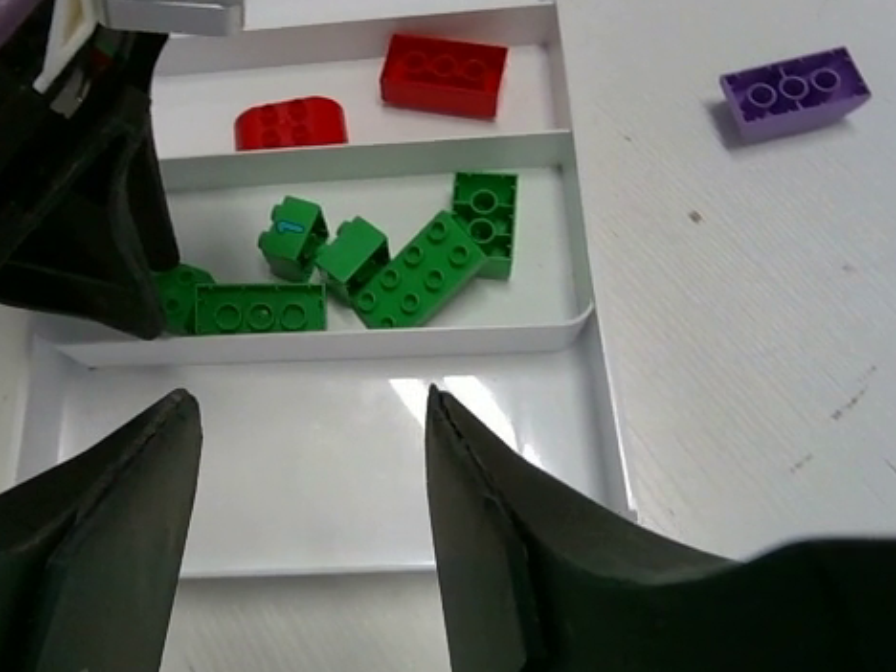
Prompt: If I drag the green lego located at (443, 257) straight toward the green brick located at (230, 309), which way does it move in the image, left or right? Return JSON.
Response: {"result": "left"}

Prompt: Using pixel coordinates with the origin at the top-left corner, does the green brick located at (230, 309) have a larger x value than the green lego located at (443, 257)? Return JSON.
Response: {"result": "no"}

